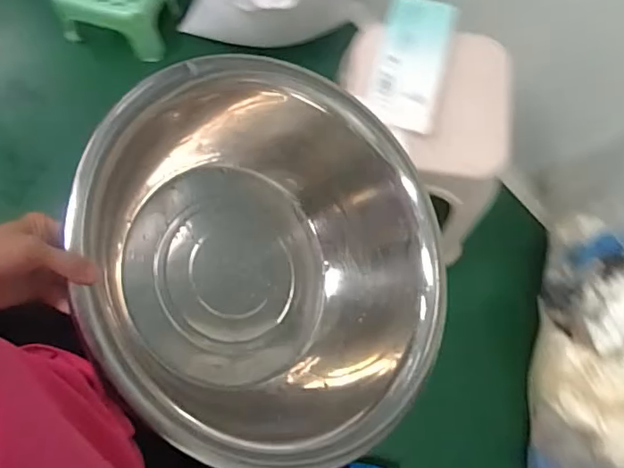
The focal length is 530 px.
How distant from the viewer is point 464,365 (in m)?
1.371

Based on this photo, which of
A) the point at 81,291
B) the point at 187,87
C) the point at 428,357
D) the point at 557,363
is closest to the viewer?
the point at 81,291

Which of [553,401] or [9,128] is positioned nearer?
[553,401]

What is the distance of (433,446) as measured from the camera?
4.187 ft

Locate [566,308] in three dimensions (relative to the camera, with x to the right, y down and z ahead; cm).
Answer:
(52.0, 15.2, 112.2)

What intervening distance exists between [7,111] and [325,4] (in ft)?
2.961

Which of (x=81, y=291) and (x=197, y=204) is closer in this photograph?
(x=81, y=291)

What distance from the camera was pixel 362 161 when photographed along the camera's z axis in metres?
0.626

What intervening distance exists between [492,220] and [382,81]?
0.658m

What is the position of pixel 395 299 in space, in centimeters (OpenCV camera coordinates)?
(10.2, 8.0, 66.0)

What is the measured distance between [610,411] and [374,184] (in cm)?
76.3

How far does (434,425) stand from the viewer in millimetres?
1309

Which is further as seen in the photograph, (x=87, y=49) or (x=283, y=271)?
(x=87, y=49)

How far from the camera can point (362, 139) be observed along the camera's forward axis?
61.2 centimetres

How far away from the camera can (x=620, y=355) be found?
1063 mm

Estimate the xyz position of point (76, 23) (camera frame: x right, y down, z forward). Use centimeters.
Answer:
(-61.0, -54.4, 134.2)

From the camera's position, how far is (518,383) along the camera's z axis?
1.303 m

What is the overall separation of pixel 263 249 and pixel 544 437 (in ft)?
2.722

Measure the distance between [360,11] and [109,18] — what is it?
65.3 cm

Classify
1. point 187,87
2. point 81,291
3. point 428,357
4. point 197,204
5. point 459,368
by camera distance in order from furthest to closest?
point 459,368 > point 197,204 > point 428,357 > point 187,87 > point 81,291

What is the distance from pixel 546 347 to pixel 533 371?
0.230ft

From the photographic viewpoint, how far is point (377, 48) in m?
0.938

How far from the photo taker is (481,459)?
1.232 metres
